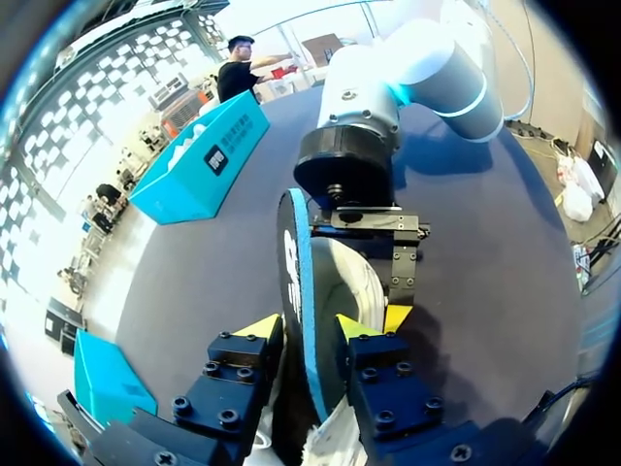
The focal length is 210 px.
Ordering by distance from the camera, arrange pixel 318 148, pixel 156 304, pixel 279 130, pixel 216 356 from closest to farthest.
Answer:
pixel 216 356 < pixel 318 148 < pixel 156 304 < pixel 279 130

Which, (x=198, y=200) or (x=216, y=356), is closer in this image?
(x=216, y=356)

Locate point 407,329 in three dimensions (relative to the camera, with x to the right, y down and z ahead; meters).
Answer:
(0.097, 0.091, 0.172)

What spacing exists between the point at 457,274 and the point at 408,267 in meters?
0.089

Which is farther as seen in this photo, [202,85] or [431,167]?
[202,85]

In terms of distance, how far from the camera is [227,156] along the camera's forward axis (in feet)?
1.366

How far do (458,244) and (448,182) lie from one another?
10.3cm

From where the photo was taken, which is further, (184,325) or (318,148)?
(184,325)

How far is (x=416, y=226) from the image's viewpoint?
0.477 ft

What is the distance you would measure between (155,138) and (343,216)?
915.4 centimetres

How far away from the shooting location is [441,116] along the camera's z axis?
7.12 inches

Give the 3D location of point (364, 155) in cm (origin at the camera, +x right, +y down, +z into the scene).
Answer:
(3.3, -4.9, 11.4)

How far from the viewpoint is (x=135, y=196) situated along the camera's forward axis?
37.6 cm

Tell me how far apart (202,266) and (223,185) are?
0.184m

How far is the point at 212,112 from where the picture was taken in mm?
531

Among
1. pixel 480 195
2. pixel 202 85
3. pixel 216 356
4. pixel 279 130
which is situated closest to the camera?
pixel 216 356

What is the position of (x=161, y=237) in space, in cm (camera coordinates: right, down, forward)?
(-41.1, -0.1, 46.6)

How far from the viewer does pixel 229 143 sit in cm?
41.7

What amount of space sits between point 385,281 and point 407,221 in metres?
0.084

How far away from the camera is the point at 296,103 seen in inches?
24.18

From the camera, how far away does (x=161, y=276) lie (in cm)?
37.3

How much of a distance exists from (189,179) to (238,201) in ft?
0.362

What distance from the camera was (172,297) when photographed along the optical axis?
32.2 cm
